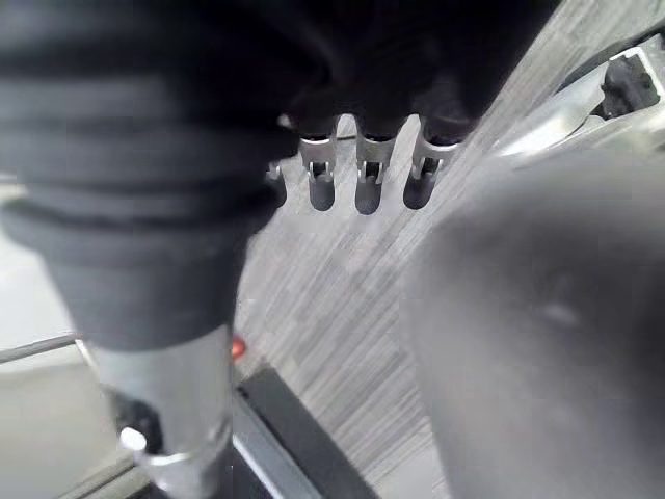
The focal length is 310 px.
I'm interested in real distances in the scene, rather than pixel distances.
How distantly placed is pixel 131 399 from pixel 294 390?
3.431 ft

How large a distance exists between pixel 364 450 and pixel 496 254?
95.5cm

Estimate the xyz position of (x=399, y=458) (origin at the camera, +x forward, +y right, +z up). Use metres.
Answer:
(0.869, 0.209, -0.546)

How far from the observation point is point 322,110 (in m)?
0.08

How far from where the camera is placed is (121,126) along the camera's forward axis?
1.76 inches

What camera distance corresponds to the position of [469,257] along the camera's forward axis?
0.17m

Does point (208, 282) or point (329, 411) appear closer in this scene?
point (208, 282)

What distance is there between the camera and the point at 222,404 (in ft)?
0.29

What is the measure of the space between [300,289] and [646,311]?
33.34 inches

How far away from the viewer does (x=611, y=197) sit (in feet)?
0.44

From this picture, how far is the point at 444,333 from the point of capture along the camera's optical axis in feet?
0.53

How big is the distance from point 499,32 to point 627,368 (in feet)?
0.35

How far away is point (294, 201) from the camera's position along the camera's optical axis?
2.870 ft

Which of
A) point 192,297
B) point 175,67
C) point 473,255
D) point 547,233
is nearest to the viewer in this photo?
point 175,67

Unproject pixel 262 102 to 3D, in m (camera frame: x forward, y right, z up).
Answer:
(0.052, -0.010, 0.027)

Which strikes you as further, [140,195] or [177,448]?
[177,448]

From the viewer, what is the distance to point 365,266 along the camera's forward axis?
80.1 centimetres

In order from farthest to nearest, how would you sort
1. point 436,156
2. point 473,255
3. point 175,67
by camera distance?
1. point 473,255
2. point 436,156
3. point 175,67

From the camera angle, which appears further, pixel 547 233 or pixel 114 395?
pixel 547 233

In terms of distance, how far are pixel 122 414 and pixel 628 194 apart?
0.20 metres

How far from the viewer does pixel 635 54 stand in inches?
8.79

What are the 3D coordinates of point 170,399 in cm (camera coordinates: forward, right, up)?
(7.2, -3.5, -3.2)

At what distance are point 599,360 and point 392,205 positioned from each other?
0.66m
